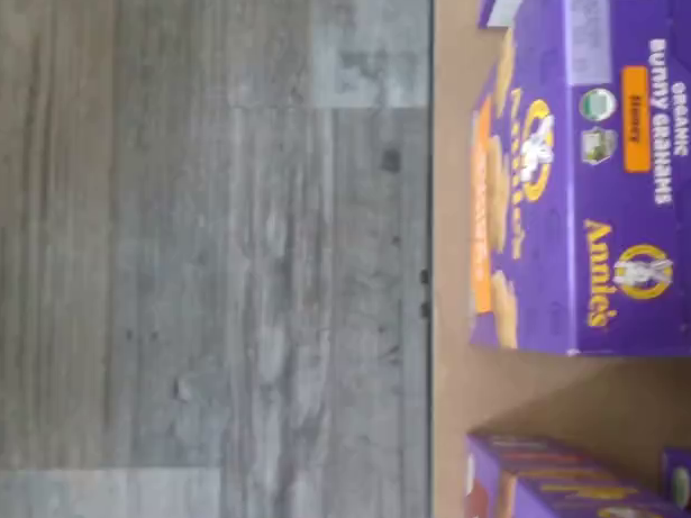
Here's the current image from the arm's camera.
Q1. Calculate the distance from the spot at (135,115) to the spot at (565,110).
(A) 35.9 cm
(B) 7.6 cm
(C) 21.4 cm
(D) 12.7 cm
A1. (A) 35.9 cm

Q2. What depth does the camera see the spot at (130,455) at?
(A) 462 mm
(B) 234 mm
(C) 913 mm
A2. (A) 462 mm

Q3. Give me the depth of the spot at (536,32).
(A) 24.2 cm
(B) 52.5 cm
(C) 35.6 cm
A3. (A) 24.2 cm

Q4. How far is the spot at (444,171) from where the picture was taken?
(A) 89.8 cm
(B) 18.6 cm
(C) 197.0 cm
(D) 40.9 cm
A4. (D) 40.9 cm

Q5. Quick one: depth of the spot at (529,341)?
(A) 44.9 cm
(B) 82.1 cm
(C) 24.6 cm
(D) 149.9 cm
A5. (C) 24.6 cm

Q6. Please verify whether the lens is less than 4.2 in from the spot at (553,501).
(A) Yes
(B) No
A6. (B) No

